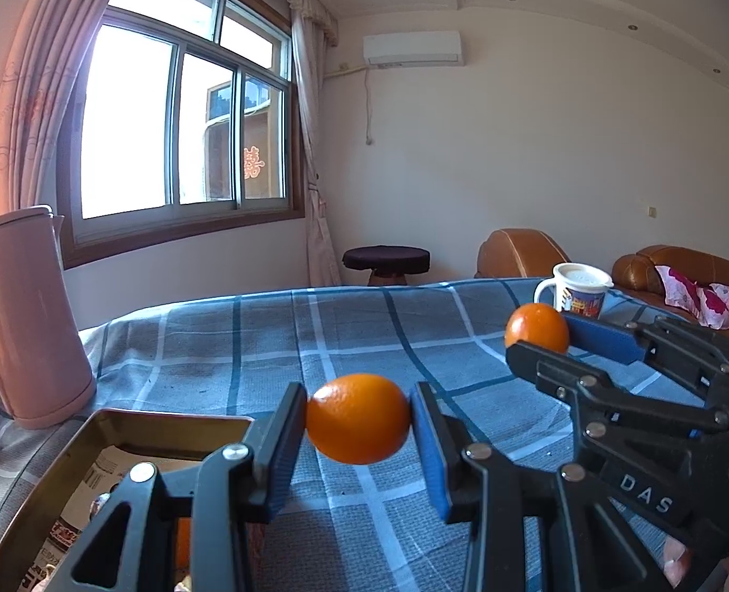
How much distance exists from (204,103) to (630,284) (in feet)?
9.963

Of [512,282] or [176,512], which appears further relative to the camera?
[512,282]

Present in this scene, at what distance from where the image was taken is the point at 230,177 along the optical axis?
1.690 meters

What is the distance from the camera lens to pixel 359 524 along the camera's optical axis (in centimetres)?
16.2

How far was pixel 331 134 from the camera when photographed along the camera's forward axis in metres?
2.443

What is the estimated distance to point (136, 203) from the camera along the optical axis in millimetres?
1077

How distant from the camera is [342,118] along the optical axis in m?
2.388

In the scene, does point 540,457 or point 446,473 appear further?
point 540,457

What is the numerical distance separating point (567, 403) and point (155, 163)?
62.51 inches

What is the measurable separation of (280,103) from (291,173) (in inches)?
22.04

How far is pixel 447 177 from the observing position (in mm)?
2331

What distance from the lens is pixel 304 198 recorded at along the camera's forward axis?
93.00 inches

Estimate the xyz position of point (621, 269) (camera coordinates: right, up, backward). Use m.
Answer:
(2.016, 0.233, -1.926)

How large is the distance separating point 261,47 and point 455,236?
7.004ft

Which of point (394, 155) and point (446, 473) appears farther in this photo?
point (394, 155)

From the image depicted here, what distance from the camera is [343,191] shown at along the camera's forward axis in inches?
100.43

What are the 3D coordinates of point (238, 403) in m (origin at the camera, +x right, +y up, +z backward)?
(-0.122, -0.103, -0.282)
